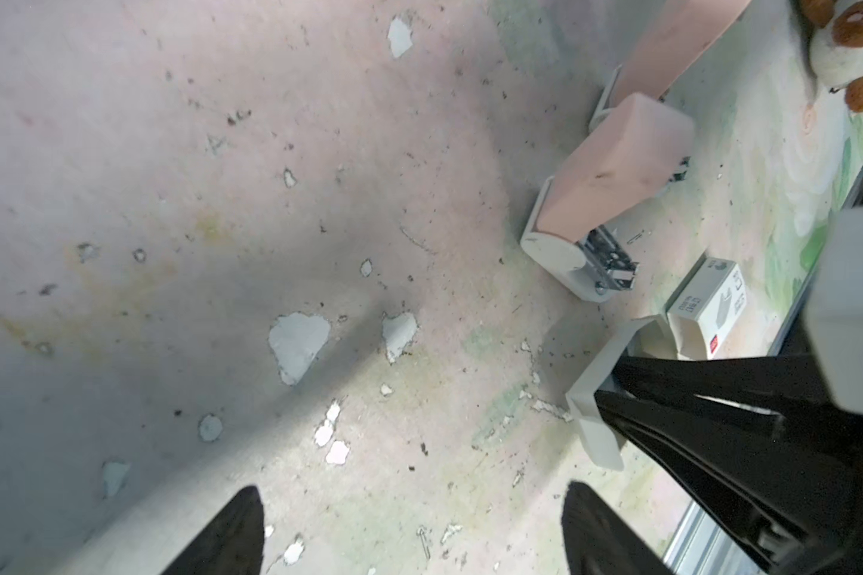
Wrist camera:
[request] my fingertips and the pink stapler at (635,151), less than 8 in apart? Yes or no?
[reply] yes
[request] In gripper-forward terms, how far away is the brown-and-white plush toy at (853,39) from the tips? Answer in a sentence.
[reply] Ignoring sideways offset, the brown-and-white plush toy at (853,39) is ahead of the fingertips along the approach axis by 25.3 cm.
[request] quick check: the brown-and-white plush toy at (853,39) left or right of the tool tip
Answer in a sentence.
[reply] To bring the tool in line with the brown-and-white plush toy at (853,39), nudge it right.
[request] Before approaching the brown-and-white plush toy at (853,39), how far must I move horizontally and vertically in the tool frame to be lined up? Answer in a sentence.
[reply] The alignment correction needed for the brown-and-white plush toy at (853,39) in the gripper's own frame is 31.2 cm right and 9.6 cm up.
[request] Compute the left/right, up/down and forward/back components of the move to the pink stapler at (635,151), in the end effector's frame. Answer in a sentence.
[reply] The fingertips will meet the pink stapler at (635,151) after a gripper-frame move of 5.8 cm right, 6.7 cm up and 4.0 cm forward.
